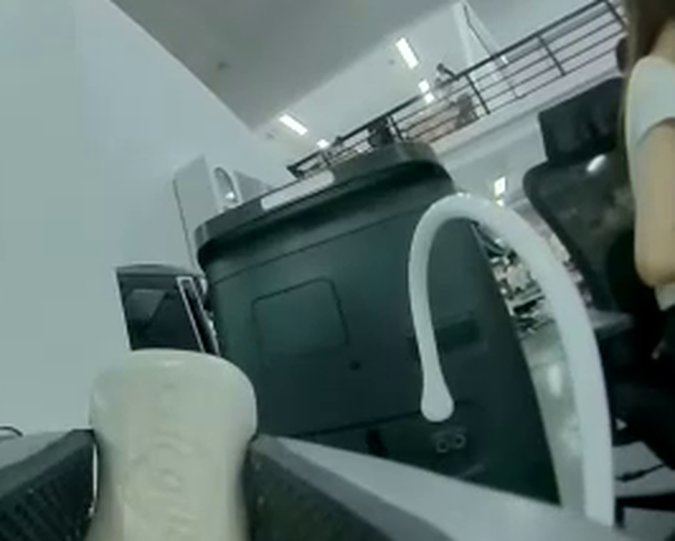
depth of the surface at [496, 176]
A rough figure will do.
~456 cm

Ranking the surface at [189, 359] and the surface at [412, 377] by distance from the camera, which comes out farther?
The surface at [412, 377]

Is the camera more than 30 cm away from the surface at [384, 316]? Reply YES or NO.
YES

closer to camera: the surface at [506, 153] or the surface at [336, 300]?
The surface at [336, 300]

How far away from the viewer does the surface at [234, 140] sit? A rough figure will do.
~294 cm

